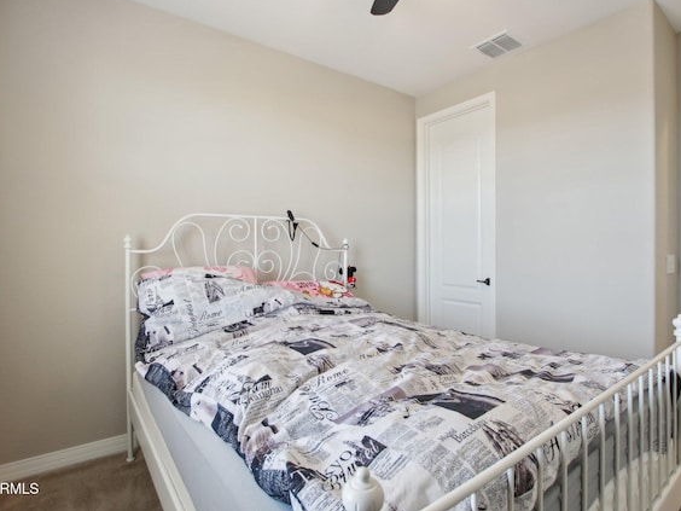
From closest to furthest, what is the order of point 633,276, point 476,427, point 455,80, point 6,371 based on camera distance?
point 476,427 → point 6,371 → point 633,276 → point 455,80

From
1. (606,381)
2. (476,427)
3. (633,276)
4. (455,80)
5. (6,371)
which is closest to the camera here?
(476,427)

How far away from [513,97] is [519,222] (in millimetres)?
927

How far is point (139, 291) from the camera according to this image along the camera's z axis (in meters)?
1.83

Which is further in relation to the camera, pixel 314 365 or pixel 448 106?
pixel 448 106

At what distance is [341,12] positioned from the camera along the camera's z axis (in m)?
2.21

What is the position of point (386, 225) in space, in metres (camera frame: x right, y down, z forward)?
(0.40, -0.26, 3.23)

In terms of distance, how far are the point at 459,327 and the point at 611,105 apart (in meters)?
1.88

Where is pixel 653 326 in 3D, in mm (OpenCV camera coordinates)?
(1781, 405, 2123)

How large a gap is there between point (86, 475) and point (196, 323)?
0.97m

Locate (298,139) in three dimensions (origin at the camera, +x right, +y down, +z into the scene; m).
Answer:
(-0.31, -0.85, 2.71)

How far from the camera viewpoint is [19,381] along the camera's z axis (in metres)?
1.81

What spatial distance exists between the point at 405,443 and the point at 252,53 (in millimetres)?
2580

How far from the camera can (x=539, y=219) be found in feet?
8.56

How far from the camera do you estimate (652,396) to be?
1.18 m

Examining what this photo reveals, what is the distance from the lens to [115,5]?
203 cm

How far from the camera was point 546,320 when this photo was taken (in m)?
2.59

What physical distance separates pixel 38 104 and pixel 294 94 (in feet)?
4.94

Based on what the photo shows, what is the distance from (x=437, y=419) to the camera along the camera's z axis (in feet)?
2.68

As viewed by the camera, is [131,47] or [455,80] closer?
[131,47]

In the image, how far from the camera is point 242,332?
1660 millimetres

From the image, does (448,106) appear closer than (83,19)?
No

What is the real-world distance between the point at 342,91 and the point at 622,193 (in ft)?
6.72
